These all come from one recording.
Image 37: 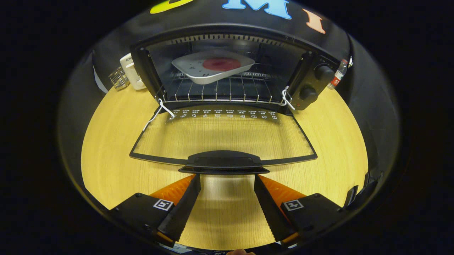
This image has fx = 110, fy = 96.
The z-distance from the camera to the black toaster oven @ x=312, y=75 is 139 millimeters.
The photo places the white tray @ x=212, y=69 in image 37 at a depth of 187 millimeters.
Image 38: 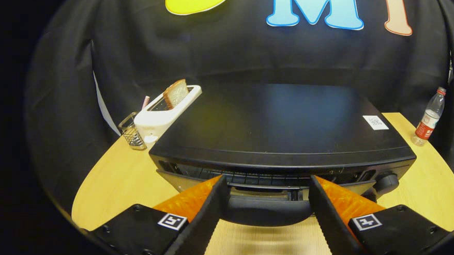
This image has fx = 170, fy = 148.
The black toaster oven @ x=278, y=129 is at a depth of 186 millimeters.
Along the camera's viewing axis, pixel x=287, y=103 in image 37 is 188 millimeters out.
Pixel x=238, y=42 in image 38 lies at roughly 485 millimeters from the camera.
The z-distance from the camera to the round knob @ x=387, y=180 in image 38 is 114 millimeters.
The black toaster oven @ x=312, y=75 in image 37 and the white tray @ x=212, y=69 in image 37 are 186 millimeters apart.
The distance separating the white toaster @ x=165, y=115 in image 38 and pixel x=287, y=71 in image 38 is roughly 426 millimeters.
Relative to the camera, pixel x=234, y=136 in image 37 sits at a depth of 201 millimeters.
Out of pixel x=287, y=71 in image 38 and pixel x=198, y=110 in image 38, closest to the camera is pixel x=198, y=110 in image 38.
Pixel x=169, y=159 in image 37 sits 149 millimeters from the camera.
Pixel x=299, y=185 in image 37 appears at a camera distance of 150 millimeters.
